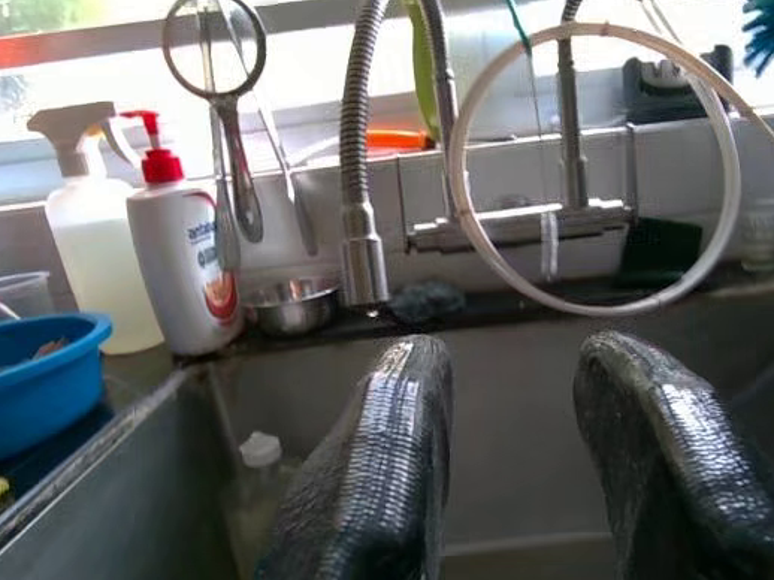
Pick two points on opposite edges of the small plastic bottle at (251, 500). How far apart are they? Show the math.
Real size ≈ 9.8 cm
Opposite edges: (233, 548), (276, 438)
Apparent size = √((276 − 233)² + (548 − 438)²) = 118 px
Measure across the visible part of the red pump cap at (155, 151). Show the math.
Real size ≈ 5.5 cm
Opposite edges: (141, 111), (166, 181)
Apparent size = √((166 − 141)² + (181 − 111)²) = 74 px
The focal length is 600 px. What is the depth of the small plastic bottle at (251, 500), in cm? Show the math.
Depth = focal length × real size / apparent size = 600 × 9.8 / 118 = 49.8 cm
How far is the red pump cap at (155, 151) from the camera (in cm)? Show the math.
Depth = focal length × real size / apparent size = 600 × 5.5 / 74 = 44.6 cm
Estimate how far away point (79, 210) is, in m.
0.47
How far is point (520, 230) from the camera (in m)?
0.48
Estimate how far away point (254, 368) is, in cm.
49.7
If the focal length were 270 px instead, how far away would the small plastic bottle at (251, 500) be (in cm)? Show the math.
Depth = focal length × real size / apparent size = 270 × 9.8 / 118 = 22.4 cm
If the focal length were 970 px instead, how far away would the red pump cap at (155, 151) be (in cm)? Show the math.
Depth = focal length × real size / apparent size = 970 × 5.5 / 74 = 72.1 cm
